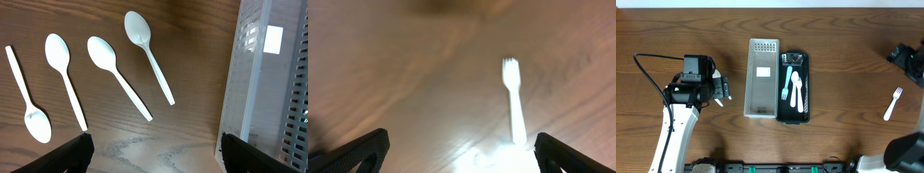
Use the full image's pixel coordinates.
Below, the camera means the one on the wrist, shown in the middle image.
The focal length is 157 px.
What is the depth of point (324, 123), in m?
0.33
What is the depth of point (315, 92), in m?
0.32
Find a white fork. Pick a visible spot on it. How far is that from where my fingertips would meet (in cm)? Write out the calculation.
Where the fingertips would meet: at (460, 143), depth: about 9.5 cm
White fork: at (515, 103), depth: about 29.2 cm
Forward = object depth - fingertip depth = 29.2 - 9.5 = 19.7 cm
Right of the fingertips: about 10.2 cm
Down from the fingertips: about -0.2 cm
Straight-line distance = sqrt(forward^2 + right^2 + down^2) = sqrt(19.7^2 + 10.2^2 + (-0.2)^2) = 22.2 cm
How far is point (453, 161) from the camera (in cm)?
31.4
